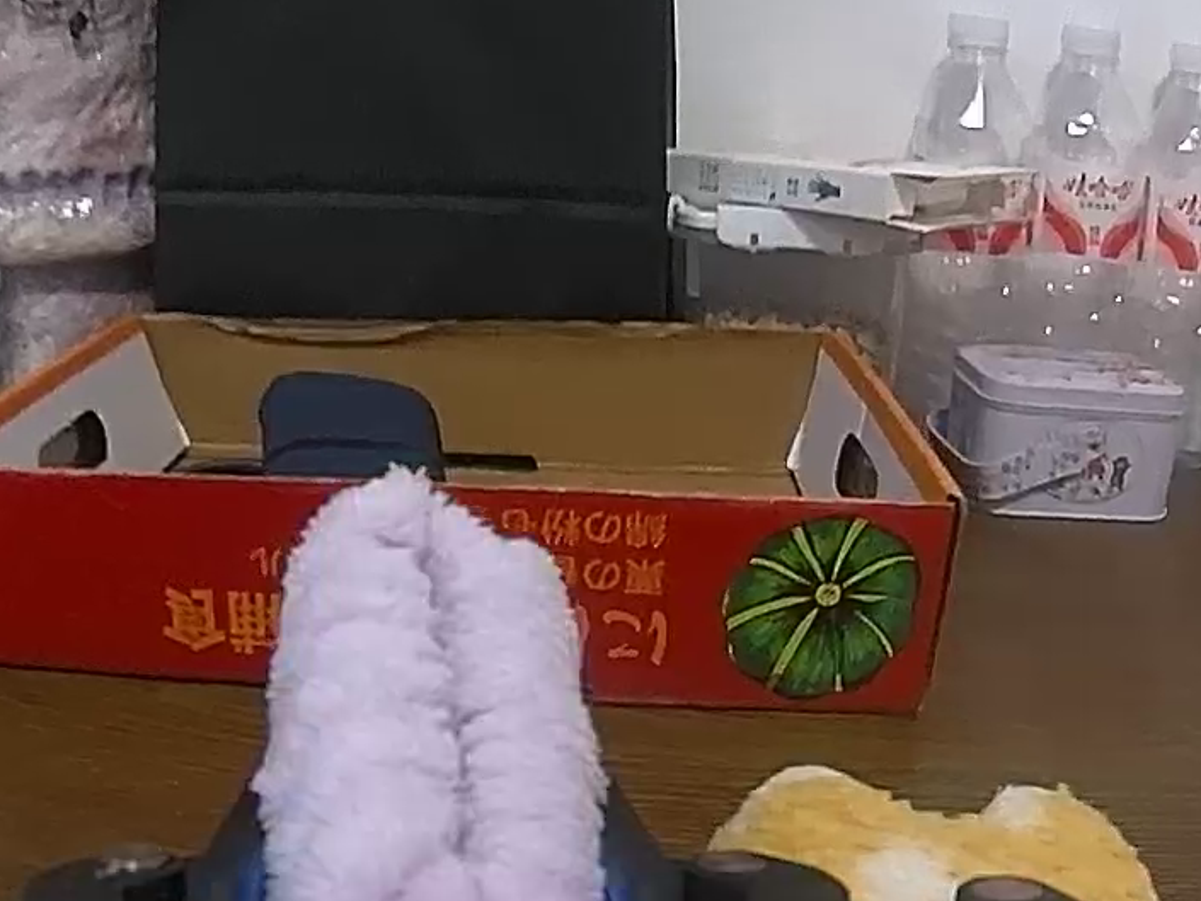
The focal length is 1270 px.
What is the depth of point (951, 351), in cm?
59.8
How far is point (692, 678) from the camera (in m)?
0.374
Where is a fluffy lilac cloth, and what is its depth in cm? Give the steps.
Position in the image: (433, 757)
Edges: (259, 799), (598, 848)
Size in pixels = sqrt((598 - 259)^2 + (848 - 799)^2) = 343 px
Physical size: about 3.1 cm
Depth = focal length * physical size / size in pixels = 1270 * 3.1 / 343 = 11.5 cm
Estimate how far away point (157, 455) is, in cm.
57.6
